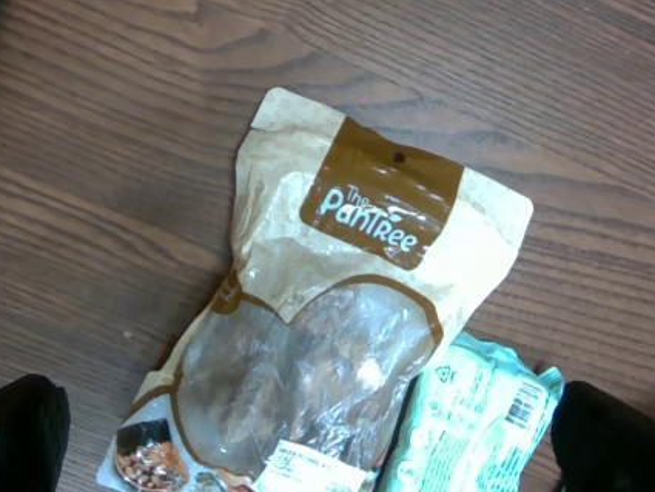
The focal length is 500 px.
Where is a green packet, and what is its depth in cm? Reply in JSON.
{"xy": [481, 406], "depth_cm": 26.9}
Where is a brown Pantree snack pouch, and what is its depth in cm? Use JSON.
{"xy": [379, 233], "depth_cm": 25.2}
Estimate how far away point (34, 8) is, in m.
0.260
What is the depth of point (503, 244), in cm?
26.1
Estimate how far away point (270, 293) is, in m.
0.240
